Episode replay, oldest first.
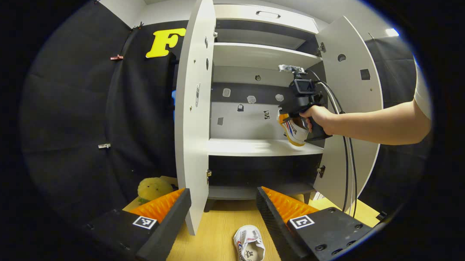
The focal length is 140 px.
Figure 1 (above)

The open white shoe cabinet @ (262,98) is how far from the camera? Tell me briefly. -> Roughly 28.5 inches.
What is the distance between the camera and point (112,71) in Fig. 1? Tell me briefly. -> Around 23.4 inches.
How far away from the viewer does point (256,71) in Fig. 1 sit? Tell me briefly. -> Estimated at 27.6 inches.
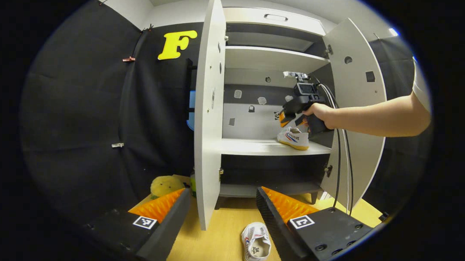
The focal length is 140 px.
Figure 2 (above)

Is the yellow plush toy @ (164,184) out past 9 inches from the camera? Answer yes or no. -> yes
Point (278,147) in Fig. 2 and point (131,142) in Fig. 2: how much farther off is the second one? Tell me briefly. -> Looks like 9.6 inches.
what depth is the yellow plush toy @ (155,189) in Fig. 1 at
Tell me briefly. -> Somewhere near 18.6 inches.
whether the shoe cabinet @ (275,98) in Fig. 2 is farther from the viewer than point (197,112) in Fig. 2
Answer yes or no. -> yes
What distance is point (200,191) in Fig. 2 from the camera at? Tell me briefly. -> Looks like 9.2 inches.
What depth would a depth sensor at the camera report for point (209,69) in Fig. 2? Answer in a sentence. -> The depth is 9.5 inches.
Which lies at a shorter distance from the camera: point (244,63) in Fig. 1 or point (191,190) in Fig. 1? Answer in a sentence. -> Point (191,190) in Fig. 1 is nearer.
